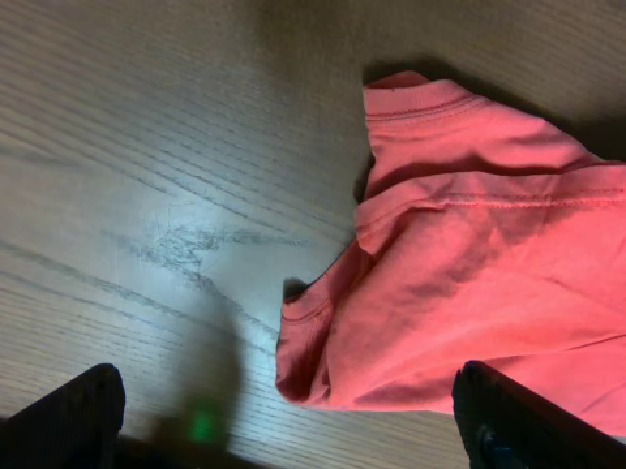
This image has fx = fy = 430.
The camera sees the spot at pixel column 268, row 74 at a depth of 0.231 m.
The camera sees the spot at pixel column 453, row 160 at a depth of 0.251 m.
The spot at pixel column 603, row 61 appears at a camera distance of 0.246 m.
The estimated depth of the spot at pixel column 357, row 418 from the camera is 0.319 m.
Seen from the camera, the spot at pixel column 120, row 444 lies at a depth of 0.308 m.
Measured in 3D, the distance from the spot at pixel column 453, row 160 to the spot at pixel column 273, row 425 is 0.225 m.
